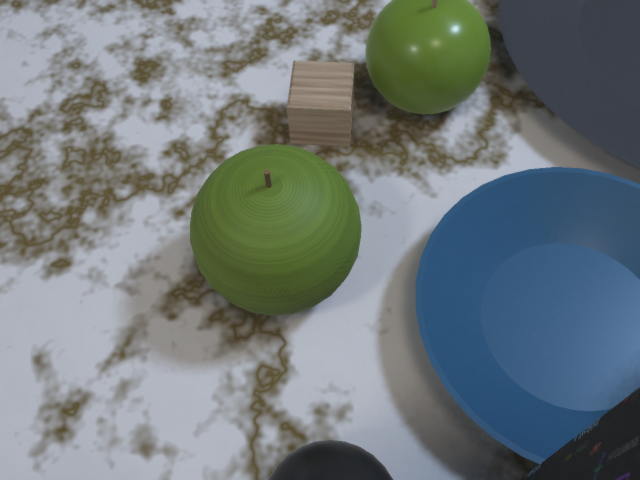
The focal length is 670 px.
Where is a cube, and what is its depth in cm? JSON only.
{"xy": [321, 103], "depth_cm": 36.2}
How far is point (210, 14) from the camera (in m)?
0.448
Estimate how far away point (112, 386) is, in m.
0.323
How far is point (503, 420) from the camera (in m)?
0.292
